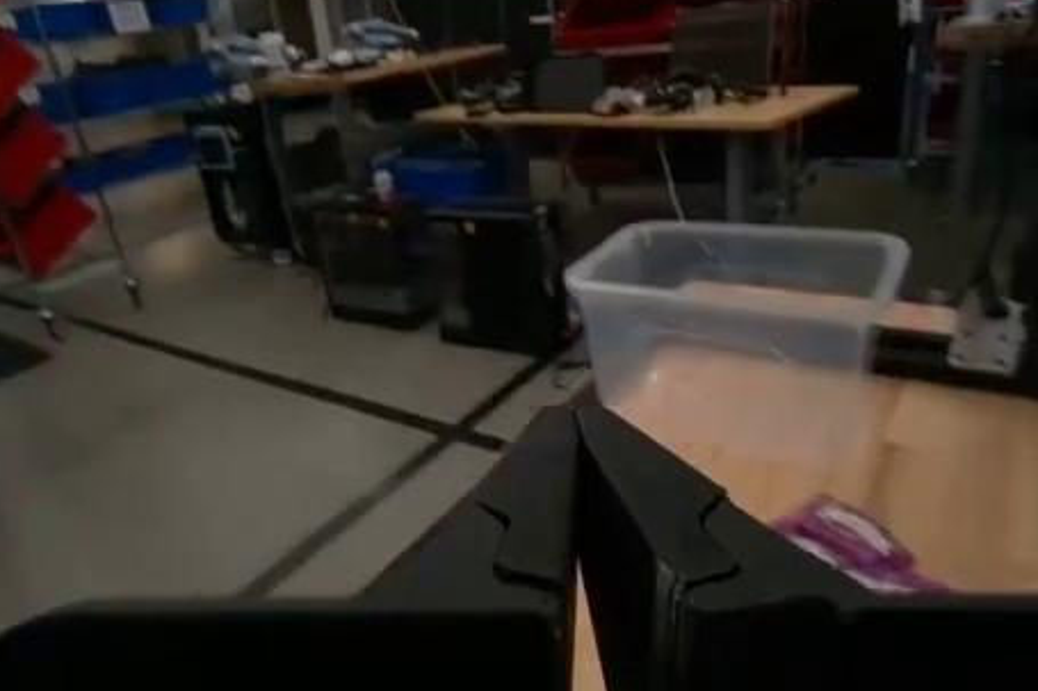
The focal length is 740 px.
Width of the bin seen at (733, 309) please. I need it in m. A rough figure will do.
roughly 0.22 m
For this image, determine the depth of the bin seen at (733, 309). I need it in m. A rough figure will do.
0.55 m from the camera.
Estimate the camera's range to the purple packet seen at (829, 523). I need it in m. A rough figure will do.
The camera is 0.51 m from the purple packet seen at (829, 523).
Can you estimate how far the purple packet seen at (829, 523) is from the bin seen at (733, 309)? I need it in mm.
My estimate is 164 mm.
